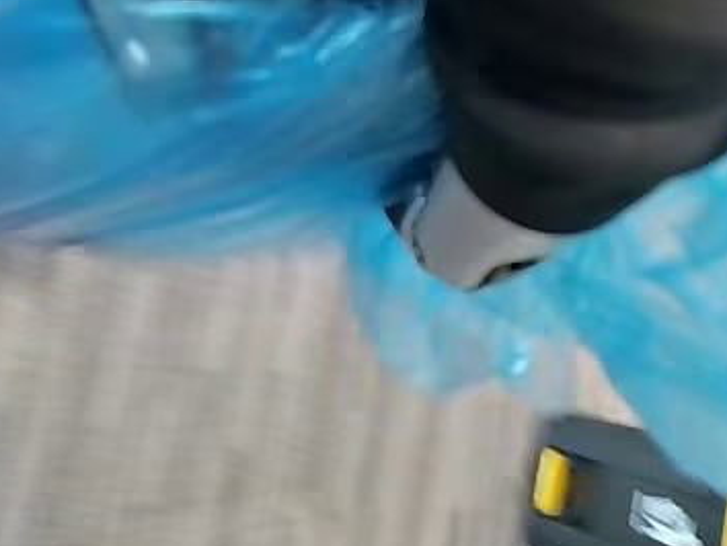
Q: Estimate the distance between the camera and the point at (165,456).
A: 76.0 cm.
Q: Is the point at (142,315) nearer than 30 cm to the camera or not?
A: Nope.
Q: How far from the camera would you say the point at (309,343) is?
A: 90.3 cm.
Q: Compute the depth of the point at (31,280) in camera coordinates.
A: 61.9 cm.
Q: Tell me the distance from the camera to the point at (481,183).
A: 8.0 cm.
